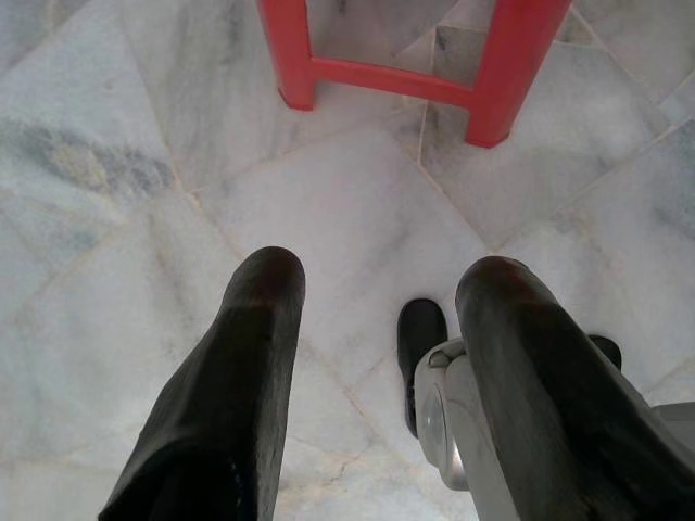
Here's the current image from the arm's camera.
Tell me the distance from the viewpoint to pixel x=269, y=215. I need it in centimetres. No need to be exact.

66 cm.

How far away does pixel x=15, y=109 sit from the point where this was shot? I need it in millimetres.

704 mm.

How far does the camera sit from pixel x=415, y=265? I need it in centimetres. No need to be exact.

64 cm.

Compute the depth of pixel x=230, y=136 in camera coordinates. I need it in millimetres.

670 mm.

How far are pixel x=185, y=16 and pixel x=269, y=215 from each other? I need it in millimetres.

346 mm.

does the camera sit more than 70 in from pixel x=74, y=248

No.

